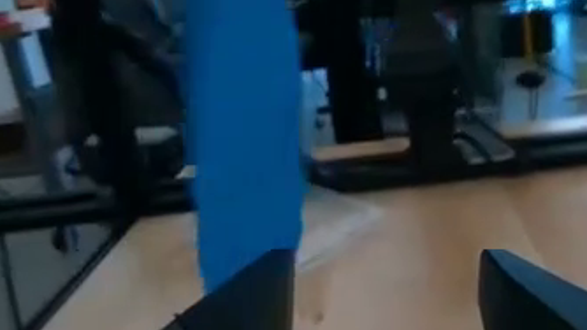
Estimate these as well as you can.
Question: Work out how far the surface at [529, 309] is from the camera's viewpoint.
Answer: ~0.079m

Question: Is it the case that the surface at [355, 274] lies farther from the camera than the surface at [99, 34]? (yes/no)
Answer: no

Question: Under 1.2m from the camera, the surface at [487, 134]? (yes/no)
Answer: yes

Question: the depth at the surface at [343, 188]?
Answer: ~0.659m

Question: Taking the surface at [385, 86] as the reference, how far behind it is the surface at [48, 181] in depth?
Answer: ~1.972m

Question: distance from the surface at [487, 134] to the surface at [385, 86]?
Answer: ~0.156m

